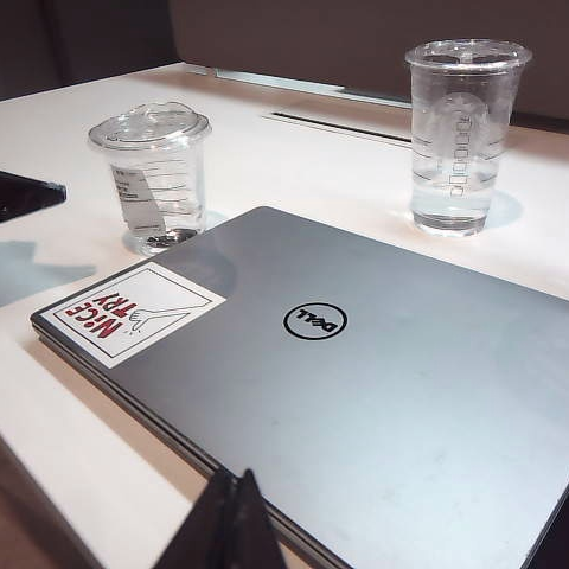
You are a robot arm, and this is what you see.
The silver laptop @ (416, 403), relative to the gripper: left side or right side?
right
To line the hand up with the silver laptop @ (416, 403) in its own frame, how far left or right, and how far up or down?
2.8 inches to the right; 4.5 inches down
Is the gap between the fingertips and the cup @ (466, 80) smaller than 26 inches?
yes
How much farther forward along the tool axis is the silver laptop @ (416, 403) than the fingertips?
around 5.6 inches
